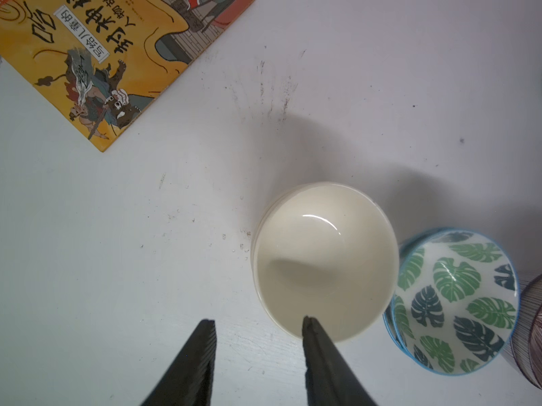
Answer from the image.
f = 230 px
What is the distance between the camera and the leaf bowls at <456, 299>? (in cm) around 24.9 centimetres
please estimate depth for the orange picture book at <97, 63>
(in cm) around 22.1 centimetres
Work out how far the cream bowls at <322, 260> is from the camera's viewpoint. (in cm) around 22.4 centimetres
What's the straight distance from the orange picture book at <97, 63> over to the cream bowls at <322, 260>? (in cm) around 29.2 centimetres
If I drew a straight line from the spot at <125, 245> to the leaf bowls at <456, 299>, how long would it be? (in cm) around 35.3 centimetres
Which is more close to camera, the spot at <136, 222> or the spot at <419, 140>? the spot at <136, 222>
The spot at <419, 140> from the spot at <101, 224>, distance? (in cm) around 36.6 centimetres
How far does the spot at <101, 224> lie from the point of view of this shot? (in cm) around 23.3 centimetres
